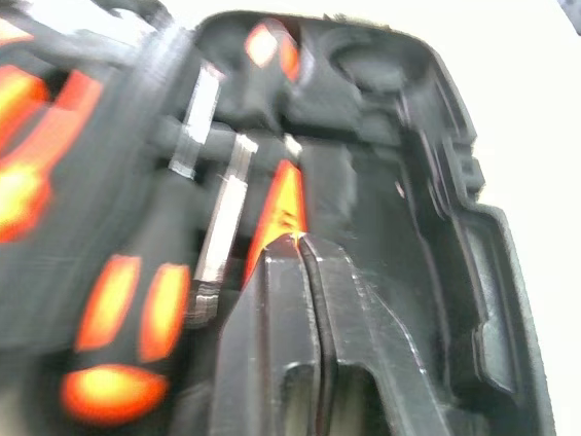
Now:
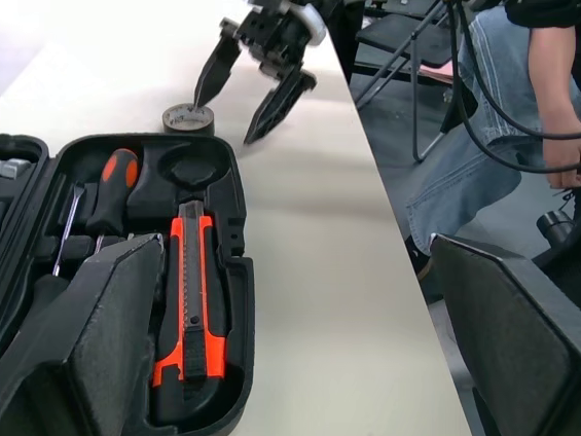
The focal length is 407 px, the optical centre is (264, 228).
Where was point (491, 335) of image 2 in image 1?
on the gripper
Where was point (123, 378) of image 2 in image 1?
on the gripper
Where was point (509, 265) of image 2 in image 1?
on the gripper
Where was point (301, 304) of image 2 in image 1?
[544, 297]
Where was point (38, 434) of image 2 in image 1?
on the gripper
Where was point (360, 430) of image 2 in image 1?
out of view
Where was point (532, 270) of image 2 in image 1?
on the gripper
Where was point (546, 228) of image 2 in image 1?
out of view
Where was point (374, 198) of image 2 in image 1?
out of view
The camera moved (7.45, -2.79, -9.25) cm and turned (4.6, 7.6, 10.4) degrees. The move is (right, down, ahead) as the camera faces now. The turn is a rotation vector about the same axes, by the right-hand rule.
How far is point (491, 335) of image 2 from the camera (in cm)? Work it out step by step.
In image 1: it moves with the camera, so can't triangulate
Estimated depth ≈ 7.8 cm
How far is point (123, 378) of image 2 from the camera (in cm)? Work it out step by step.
In image 1: it moves with the camera, so can't triangulate
Estimated depth ≈ 7.6 cm
